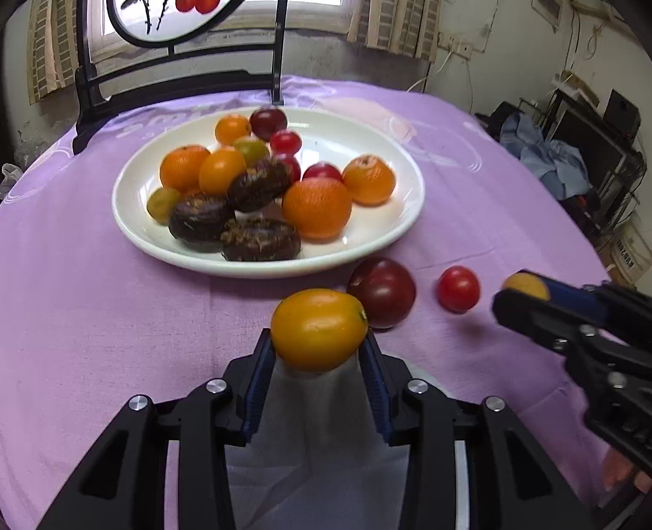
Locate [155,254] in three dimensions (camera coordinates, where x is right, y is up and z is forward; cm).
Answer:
(-8.8, 0.6, 11.7)

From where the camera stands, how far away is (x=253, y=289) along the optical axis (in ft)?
0.50

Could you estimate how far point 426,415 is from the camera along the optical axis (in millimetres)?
64

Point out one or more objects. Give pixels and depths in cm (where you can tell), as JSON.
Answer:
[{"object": "yellow kumquat", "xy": [526, 285], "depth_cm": 10.0}, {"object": "round painted screen", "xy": [169, 12]}, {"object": "orange kumquat", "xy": [318, 328], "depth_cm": 10.3}, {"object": "dark red plum", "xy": [383, 292], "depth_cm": 13.1}, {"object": "white plate", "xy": [355, 255], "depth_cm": 13.3}, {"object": "red cherry tomato", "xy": [457, 287], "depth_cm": 15.4}]

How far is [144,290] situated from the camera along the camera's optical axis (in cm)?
13.9

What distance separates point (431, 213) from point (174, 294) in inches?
8.69

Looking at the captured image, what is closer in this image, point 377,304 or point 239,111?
point 377,304

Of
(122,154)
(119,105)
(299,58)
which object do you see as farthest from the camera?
(299,58)

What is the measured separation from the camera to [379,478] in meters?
0.10

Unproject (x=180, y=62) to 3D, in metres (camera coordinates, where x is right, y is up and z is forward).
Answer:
(-0.540, 0.773, 0.670)

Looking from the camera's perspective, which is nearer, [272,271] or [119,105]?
[272,271]

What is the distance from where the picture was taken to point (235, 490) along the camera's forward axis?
8.4 cm

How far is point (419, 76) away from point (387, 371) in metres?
1.22

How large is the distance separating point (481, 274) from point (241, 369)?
0.19m

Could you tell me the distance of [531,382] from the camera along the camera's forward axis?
13.3cm

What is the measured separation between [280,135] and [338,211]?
126 millimetres

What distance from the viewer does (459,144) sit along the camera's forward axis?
345 millimetres

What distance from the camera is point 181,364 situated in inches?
4.64
